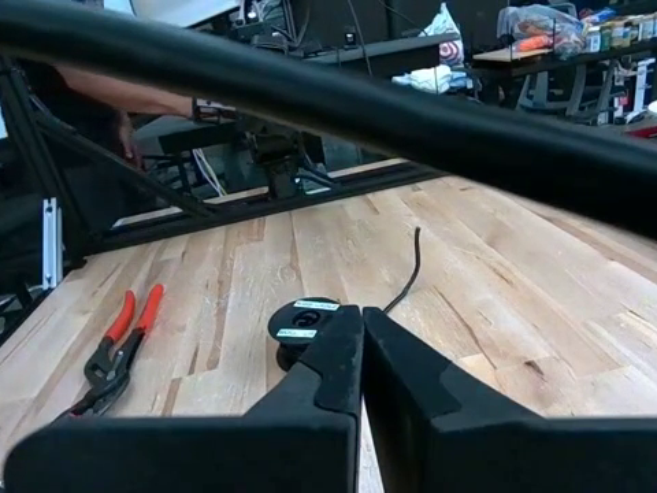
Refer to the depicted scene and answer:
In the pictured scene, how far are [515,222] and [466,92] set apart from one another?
2.67m

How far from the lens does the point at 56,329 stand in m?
0.52

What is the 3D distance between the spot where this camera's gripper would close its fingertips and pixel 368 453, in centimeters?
21.3

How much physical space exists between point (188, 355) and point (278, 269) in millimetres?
171

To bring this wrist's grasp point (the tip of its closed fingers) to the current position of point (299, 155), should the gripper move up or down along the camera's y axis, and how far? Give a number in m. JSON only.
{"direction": "up", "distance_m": 0.173}

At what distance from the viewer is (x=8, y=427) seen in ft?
1.23

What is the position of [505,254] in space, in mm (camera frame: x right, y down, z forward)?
(194, 8, 485)

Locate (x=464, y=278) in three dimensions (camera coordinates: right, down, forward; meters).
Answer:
(0.140, 0.033, 0.458)

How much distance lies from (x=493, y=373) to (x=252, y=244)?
404mm

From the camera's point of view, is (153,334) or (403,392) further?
(153,334)

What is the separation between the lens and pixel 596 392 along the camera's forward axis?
0.978 ft

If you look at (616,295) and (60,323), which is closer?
(616,295)

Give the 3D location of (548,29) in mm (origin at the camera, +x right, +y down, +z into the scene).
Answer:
(1089, -1077, 2192)

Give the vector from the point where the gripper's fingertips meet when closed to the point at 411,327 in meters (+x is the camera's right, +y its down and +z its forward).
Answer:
(0.066, 0.055, 0.289)

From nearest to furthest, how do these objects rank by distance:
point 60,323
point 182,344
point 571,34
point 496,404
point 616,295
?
point 496,404
point 616,295
point 182,344
point 60,323
point 571,34

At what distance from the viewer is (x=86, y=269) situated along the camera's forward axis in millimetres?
686

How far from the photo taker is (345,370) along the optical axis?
0.07 meters

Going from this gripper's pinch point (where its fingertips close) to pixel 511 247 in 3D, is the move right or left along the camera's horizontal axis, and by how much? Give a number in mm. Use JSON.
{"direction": "right", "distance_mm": 196}

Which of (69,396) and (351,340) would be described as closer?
(351,340)

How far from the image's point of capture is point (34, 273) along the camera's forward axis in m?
0.72

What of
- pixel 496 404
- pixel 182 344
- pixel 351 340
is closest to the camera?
pixel 496 404

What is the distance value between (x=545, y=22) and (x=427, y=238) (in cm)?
221.0

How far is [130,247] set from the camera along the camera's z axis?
74.2 cm

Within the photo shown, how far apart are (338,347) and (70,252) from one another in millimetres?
783

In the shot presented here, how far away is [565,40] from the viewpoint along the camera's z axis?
207.1 cm

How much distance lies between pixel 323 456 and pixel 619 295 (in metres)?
0.43

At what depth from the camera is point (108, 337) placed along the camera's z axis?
18.17 inches
